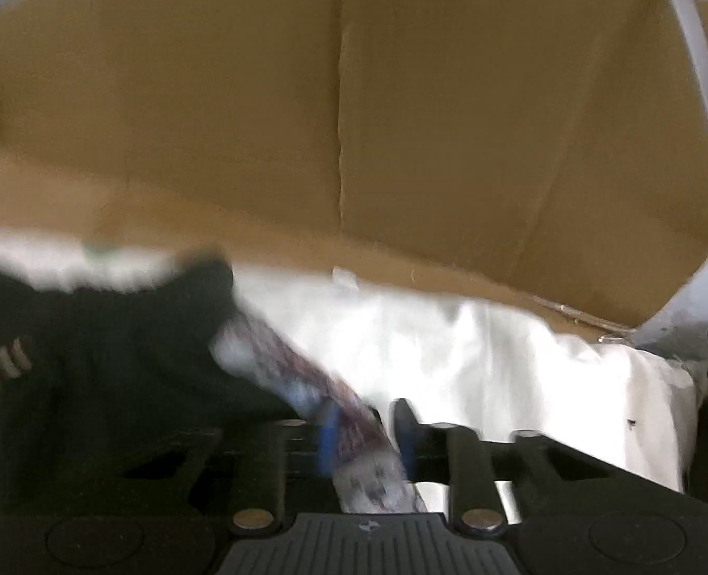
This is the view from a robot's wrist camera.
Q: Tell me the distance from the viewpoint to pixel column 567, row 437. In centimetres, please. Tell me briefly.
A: 16.0 cm from the camera.
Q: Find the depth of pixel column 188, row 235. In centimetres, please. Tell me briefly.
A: Somewhere near 28.2 cm.
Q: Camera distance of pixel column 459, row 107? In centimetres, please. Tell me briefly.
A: About 17.1 cm.
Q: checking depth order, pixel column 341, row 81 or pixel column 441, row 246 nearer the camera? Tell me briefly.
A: Pixel column 341, row 81 is nearer.
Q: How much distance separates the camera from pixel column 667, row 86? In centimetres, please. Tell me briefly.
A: That's 11.0 cm.
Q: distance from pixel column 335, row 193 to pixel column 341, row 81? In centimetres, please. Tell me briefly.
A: About 7.6 cm.
